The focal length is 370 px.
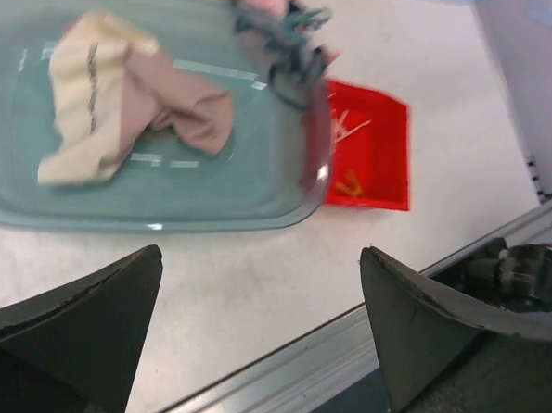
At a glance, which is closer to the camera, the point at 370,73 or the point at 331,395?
the point at 331,395

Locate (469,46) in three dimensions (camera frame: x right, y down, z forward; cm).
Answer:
(34.4, -28.4, 64.7)

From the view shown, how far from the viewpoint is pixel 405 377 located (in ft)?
0.335

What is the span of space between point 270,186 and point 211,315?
6.81 inches

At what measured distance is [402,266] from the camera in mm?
118

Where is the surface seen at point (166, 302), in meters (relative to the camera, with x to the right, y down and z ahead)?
(-0.123, 0.108, 0.405)

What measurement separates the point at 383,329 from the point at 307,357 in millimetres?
373

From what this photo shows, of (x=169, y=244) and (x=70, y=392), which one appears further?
(x=169, y=244)

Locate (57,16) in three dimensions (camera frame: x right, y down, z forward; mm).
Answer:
(-237, -207, 394)

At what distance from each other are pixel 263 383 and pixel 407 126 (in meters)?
0.370

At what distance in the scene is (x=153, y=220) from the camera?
408 mm

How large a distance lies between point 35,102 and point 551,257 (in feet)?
2.046

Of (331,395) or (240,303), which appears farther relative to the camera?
(331,395)

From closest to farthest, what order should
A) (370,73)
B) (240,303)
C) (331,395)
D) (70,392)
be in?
1. (70,392)
2. (240,303)
3. (331,395)
4. (370,73)

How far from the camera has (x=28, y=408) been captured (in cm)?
7.1

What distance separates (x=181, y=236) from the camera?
1.377 ft

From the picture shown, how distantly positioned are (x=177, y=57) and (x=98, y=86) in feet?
0.350

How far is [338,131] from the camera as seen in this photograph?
1.643 feet

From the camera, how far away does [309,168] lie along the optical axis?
473mm

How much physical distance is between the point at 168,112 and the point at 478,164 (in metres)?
0.515

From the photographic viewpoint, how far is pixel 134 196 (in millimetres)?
405

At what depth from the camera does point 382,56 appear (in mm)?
567

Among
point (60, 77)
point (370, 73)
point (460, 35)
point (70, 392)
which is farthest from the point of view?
point (460, 35)
